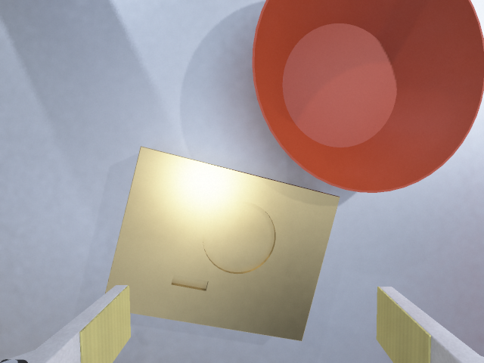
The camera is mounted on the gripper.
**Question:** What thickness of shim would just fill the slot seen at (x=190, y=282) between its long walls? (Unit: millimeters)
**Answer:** About 7 millimetres

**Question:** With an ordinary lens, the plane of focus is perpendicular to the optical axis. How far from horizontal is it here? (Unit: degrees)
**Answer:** About 9°

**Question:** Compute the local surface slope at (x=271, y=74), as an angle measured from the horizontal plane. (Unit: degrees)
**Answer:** About 54°

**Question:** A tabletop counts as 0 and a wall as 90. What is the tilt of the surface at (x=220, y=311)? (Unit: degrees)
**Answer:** About 0°

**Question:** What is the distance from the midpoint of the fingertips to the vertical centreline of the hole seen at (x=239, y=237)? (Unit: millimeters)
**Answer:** About 10 millimetres

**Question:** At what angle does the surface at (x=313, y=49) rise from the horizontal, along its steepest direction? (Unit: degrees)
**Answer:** About 0°

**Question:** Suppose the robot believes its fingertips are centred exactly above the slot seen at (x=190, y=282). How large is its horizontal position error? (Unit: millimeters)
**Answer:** About 37 millimetres

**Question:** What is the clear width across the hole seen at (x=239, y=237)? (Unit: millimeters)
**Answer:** About 52 millimetres

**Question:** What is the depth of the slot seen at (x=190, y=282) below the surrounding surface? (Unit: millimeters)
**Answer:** About 3 millimetres

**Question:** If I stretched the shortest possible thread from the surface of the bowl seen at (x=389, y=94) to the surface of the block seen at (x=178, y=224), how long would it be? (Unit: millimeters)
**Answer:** About 16 millimetres

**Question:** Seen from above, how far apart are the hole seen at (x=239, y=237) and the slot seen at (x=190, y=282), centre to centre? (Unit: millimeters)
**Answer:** About 47 millimetres

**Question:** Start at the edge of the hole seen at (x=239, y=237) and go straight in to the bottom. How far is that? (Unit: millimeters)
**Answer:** About 3 millimetres

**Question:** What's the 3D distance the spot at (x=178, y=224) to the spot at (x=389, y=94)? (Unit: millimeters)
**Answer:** About 199 millimetres

